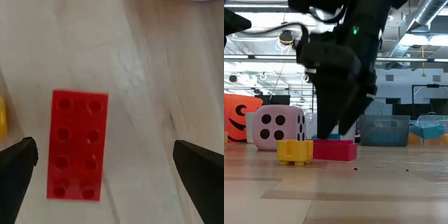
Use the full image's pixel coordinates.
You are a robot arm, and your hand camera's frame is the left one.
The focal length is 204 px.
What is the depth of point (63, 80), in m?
0.14
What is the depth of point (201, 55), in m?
0.14
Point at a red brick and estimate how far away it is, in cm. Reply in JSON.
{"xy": [76, 144], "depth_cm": 11.1}
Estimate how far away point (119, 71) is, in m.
0.14
